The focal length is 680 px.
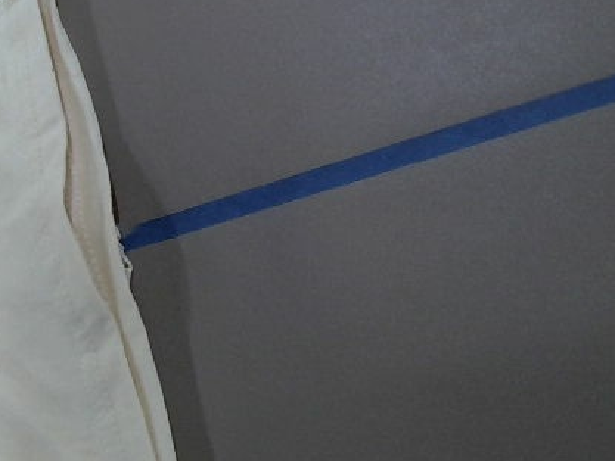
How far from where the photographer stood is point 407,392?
0.238 metres

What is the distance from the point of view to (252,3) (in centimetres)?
29.5

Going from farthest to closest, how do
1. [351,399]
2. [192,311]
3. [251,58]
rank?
[251,58], [192,311], [351,399]

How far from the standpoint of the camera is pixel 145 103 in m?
0.293

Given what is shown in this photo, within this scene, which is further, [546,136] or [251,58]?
[251,58]

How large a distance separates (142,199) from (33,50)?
3.52 inches

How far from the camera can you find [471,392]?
0.768ft

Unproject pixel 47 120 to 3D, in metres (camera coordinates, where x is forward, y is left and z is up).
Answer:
(0.286, 0.109, 0.047)

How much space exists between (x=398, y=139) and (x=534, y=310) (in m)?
0.081

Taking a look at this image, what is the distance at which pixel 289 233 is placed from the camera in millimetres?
262

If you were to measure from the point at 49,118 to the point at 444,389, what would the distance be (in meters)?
0.193

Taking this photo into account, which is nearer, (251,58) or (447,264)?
(447,264)

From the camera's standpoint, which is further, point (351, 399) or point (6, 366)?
point (6, 366)

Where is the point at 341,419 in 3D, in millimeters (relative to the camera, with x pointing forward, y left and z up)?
(239, -12, -67)

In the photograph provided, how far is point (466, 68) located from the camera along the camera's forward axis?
0.877ft

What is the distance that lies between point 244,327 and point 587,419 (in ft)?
0.401

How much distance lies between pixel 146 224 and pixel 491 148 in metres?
0.137

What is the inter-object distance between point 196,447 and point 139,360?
3.9 centimetres

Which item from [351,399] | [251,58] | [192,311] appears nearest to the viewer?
[351,399]

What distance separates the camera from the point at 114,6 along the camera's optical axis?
1.021 feet

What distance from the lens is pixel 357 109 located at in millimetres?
272

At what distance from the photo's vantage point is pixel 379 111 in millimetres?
270

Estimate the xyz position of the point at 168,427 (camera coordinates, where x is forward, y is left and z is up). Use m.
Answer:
(0.245, 0.051, -0.073)
